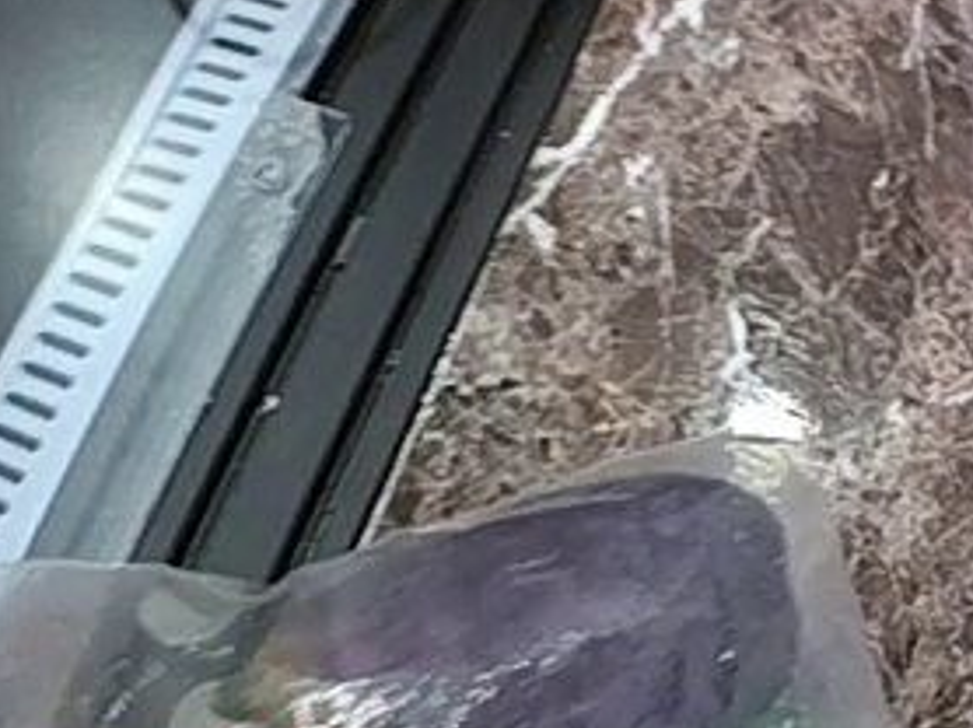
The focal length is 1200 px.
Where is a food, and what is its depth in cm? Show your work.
Position in the image: (607, 624)
Opposite edges: (242, 681), (788, 597)
Apparent span = sqrt((788 - 242)^2 + (681 - 597)^2) = 552 px
True span ≈ 13.1 cm
Distance = focal length * true span / apparent span = 1200 * 13.1 / 552 = 28.5 cm
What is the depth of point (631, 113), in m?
0.384
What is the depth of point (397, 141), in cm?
38.4
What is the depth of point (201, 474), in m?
0.351
